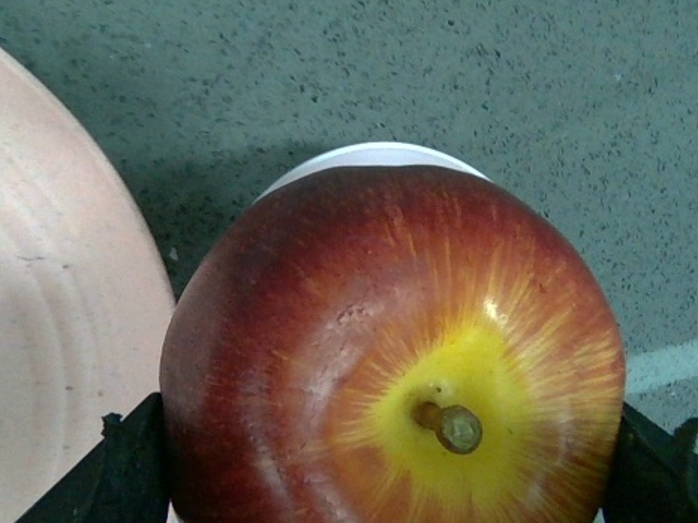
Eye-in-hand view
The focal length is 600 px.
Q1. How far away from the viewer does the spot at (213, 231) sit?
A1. 19.1 centimeters

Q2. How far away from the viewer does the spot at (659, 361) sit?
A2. 27.2 centimeters

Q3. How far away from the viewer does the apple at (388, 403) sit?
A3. 7.8 centimeters

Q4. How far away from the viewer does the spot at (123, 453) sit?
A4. 8.0 centimeters

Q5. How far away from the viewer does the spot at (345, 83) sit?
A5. 22.2 centimeters

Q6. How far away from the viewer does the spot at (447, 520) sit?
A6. 7.8 centimeters

